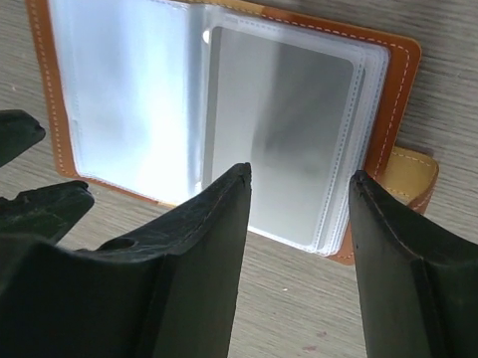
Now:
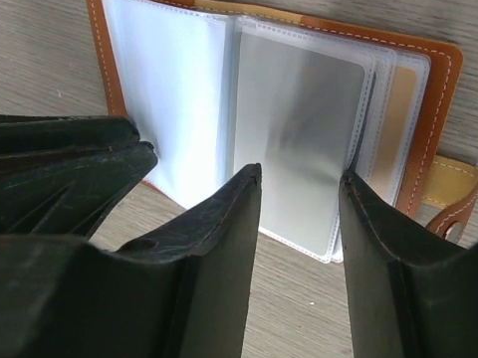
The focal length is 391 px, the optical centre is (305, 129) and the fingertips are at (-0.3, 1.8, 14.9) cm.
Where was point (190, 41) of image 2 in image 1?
[149, 28]
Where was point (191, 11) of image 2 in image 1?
out of view
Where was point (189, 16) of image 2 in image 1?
[148, 3]
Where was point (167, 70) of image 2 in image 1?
[126, 58]
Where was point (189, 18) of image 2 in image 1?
[149, 5]
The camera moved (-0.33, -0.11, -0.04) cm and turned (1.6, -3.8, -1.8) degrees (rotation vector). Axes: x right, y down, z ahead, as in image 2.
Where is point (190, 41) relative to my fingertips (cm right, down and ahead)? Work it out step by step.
Match in image 1: (149, 28)
Lens distortion: small
With the camera's turn undone = (149, 28) rotated by (-1.6, 3.8, 1.8) degrees = (182, 37)
Disparity in x = 182 − 190 = -8 px, too small to triangulate
Depth by eye ≈ 15.1 cm
Right of the camera = (x − centre x) × depth / focal length = (190 − 305) × 15.1 / 391 = -4.4 cm
Down from the camera = (y − centre y) × depth / focal length = (41 − 129) × 15.1 / 391 = -3.4 cm
From the fingertips = (right, down, depth) − fingertips = (-4.4, -3.4, 15.1) − (-0.3, 1.8, 14.9) = (-4.1, -5.2, 0.2) cm
Would closing now pinch that exact spot? no
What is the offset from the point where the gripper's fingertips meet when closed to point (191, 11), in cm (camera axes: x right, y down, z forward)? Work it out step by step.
Match in image 1: out of view, so can't triangulate
Depth by eye ≈ 14.7 cm
Right of the camera = (x − centre x) × depth / focal length = (191 − 305) × 14.7 / 391 = -4.3 cm
Down from the camera = (y − centre y) × depth / focal length = (11 − 129) × 14.7 / 391 = -4.4 cm
From the fingertips = (right, down, depth) − fingertips = (-4.3, -4.4, 14.7) − (-0.3, 1.8, 14.9) = (-4.0, -6.2, -0.2) cm
Would closing now pinch that exact spot? no
